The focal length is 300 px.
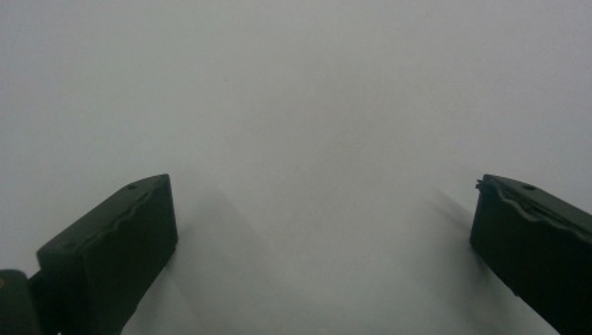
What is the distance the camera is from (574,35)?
133mm

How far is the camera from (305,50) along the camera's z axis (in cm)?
12.9

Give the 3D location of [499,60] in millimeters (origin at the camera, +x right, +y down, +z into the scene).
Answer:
(86, -45, 128)

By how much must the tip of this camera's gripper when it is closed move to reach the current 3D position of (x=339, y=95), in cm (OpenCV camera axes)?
(0.9, -3.5, 0.8)

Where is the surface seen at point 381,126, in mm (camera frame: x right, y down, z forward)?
(32, -15, 113)

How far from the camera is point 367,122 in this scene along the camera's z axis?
114 mm

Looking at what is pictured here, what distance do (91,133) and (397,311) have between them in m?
0.121

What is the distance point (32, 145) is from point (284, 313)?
107 mm

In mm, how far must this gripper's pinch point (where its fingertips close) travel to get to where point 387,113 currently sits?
38

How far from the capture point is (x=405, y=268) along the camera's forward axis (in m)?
0.090

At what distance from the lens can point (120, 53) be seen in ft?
0.429

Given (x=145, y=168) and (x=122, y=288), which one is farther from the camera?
(x=145, y=168)

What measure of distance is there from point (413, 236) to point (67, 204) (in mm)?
112

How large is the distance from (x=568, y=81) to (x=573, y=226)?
0.093 metres

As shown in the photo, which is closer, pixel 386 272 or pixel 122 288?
pixel 122 288

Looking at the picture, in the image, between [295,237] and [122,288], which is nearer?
[122,288]

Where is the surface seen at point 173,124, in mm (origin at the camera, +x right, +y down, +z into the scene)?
(-46, -16, 114)

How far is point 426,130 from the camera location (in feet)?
0.370

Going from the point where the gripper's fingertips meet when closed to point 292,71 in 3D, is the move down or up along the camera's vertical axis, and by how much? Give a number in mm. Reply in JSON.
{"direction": "up", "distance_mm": 45}

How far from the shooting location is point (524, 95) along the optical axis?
118mm

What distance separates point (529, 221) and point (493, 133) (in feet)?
0.184

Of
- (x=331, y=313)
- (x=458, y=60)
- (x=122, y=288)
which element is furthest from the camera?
(x=458, y=60)

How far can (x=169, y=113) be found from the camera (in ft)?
0.382

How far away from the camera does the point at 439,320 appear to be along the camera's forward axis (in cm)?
8.4

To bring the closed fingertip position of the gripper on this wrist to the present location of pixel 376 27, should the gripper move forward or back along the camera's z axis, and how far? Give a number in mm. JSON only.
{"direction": "forward", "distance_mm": 23}

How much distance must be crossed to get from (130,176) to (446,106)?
120 millimetres

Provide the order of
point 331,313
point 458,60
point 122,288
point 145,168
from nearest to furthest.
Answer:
point 122,288 → point 331,313 → point 145,168 → point 458,60
